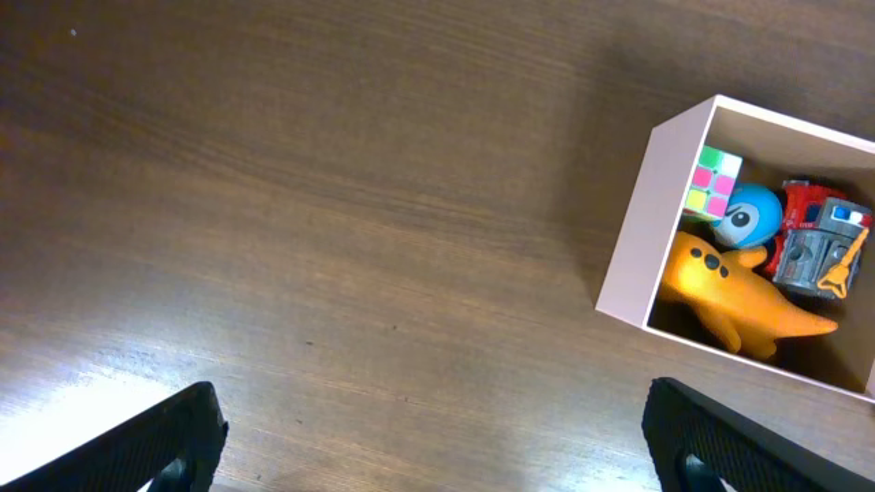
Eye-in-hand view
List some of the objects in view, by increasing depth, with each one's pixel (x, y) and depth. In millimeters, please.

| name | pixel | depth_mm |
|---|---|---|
| orange plastic toy | [745, 312] | 366 |
| white box | [766, 138] | 366 |
| blue toy ball | [754, 213] | 374 |
| colorful puzzle cube | [714, 176] | 375 |

